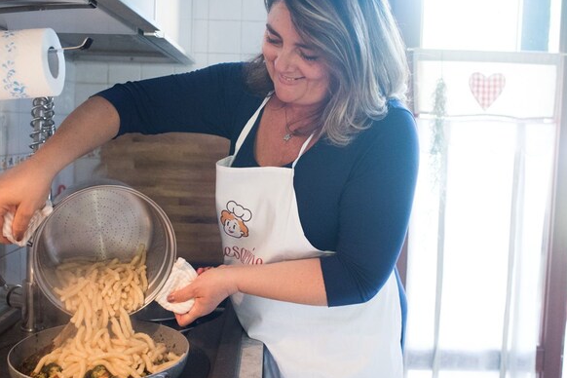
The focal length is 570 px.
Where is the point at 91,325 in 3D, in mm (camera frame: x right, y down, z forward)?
(-334, 237, 996)

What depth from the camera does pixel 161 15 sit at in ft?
4.34

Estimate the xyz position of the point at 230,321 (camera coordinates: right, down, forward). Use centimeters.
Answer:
(-12, 31, 134)

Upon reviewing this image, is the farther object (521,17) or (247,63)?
(521,17)

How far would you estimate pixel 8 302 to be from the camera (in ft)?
3.99

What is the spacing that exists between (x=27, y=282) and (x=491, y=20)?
1676mm

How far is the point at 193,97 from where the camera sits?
1.29 metres

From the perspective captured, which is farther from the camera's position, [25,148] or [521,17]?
[521,17]

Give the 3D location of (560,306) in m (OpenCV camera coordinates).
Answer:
(0.95, 0.40, 2.01)

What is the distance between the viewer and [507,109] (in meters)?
1.91

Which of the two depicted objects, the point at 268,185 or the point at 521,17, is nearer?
the point at 268,185

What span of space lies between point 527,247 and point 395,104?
1044mm

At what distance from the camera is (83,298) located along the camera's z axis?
1002 millimetres

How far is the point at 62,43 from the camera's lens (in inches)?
56.1

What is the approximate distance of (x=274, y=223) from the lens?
47.3 inches

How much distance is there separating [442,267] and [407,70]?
91 cm

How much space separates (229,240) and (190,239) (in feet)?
1.77

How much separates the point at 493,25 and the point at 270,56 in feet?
3.82

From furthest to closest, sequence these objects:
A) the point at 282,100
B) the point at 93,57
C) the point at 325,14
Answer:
the point at 93,57 > the point at 282,100 > the point at 325,14

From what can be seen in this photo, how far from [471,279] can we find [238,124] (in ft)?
3.51

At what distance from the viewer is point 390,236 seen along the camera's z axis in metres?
1.07

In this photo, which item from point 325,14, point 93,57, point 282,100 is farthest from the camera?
point 93,57

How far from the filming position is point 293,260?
3.68ft
